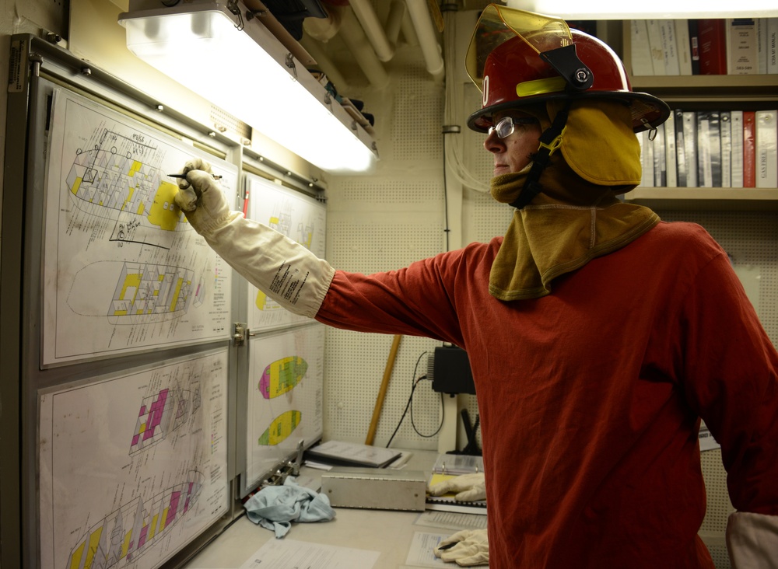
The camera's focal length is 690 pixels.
How long is the red fire helmet?

Approximately 0.38 metres

whats closer to the camera the crumpled cloth or the red fire helmet

The red fire helmet

The paper document @ (x=451, y=520) — depth?

Approximately 1.78 metres

